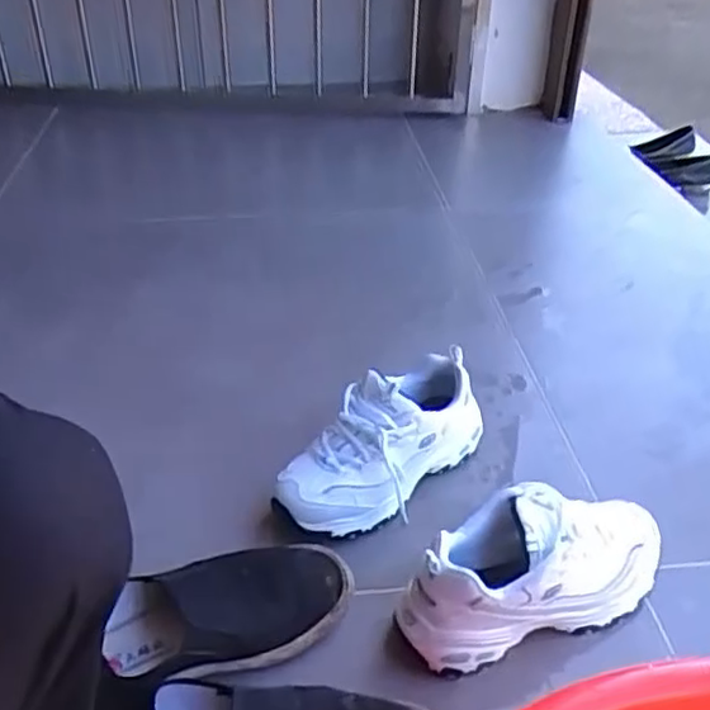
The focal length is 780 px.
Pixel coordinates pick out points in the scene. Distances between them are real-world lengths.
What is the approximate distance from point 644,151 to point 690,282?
0.82 m

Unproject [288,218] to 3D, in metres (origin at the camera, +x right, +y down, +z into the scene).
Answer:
(-0.119, -0.244, 1.385)

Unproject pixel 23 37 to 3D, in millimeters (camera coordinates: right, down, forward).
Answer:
(-674, -646, 1564)

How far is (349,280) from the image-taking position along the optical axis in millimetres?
1172

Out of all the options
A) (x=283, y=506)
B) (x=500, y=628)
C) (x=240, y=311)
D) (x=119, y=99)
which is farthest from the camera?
(x=119, y=99)

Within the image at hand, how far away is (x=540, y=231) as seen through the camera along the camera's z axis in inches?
51.35

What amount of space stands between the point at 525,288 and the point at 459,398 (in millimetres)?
412

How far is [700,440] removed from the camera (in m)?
0.90

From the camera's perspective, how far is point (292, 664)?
24.78 inches

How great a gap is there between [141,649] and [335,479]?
0.22m

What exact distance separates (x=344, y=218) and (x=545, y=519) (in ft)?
2.79

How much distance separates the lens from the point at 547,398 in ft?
3.07

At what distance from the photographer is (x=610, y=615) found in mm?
665

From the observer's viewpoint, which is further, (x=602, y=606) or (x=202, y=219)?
(x=202, y=219)

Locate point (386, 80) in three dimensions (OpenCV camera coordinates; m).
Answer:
(0.078, -0.693, 1.949)

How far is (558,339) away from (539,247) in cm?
24.9

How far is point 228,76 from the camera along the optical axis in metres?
1.92

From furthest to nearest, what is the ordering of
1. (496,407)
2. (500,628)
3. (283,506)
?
(496,407) → (283,506) → (500,628)

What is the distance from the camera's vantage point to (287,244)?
1.31 m

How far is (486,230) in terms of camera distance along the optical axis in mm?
1283

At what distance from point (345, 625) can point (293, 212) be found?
877mm

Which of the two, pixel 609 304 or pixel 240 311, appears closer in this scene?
pixel 609 304

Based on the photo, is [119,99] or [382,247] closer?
[382,247]
